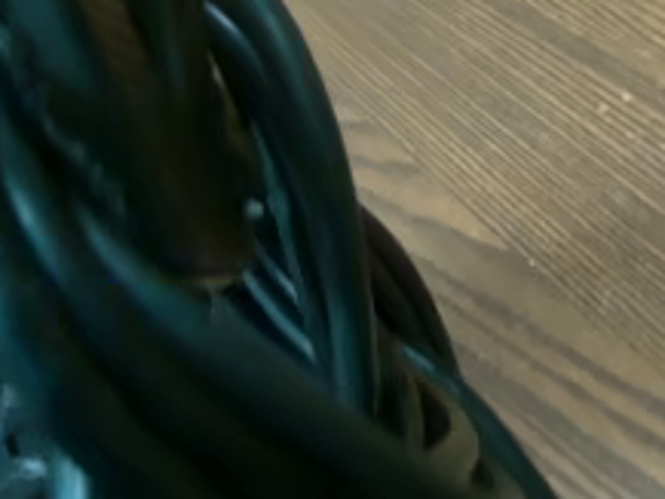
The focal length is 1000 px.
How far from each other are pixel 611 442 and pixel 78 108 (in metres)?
0.296

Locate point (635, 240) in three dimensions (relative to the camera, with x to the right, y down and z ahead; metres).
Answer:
(0.113, -0.003, 0.363)

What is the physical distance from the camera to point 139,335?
0.066 m

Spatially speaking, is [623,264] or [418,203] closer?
[623,264]

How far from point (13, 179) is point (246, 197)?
0.062ft

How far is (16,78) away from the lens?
0.226ft

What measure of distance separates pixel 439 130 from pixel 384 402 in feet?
1.224

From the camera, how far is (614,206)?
375 millimetres

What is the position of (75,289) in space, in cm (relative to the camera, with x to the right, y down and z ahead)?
(-1.6, 0.2, 6.6)

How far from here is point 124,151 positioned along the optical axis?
0.228ft

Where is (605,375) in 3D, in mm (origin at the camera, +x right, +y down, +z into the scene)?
(96, 44, 346)

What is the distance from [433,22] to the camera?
490 millimetres

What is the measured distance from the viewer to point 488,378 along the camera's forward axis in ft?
1.224

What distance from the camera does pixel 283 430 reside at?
6.9 cm

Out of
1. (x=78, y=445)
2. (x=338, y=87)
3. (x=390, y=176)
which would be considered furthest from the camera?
(x=338, y=87)

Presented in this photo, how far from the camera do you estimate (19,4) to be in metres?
0.067

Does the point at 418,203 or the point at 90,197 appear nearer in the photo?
the point at 90,197

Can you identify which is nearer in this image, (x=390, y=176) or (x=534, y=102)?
(x=534, y=102)

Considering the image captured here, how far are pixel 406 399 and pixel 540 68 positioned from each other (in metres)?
0.366

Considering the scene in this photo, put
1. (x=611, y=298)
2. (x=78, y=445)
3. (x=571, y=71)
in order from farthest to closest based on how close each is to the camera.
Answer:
1. (x=571, y=71)
2. (x=611, y=298)
3. (x=78, y=445)

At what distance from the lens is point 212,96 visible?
0.079 meters

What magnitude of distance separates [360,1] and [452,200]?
16.1 cm
